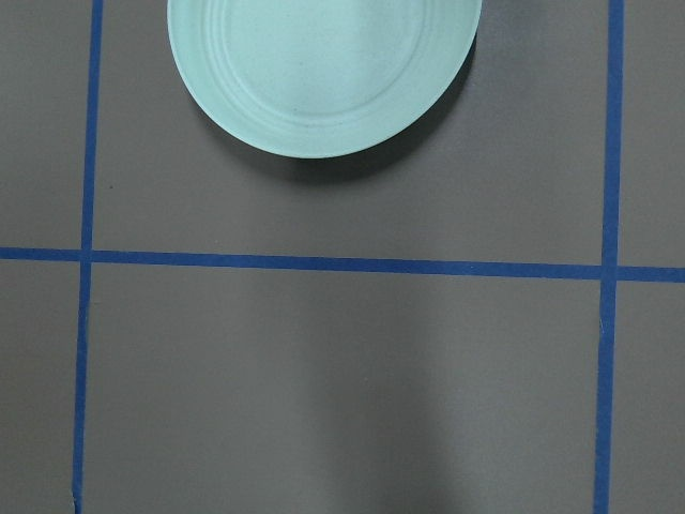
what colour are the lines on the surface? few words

dark blue

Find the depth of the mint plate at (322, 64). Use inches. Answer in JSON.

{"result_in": 14.8}

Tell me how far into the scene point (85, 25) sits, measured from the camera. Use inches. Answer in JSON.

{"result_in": 16.4}

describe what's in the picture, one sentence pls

A round dish sits at the top of a flat surface marked with a grid of straight lines.

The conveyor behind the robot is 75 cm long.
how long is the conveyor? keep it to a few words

75 cm

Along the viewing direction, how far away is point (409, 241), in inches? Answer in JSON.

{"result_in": 14.5}

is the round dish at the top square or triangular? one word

Neither

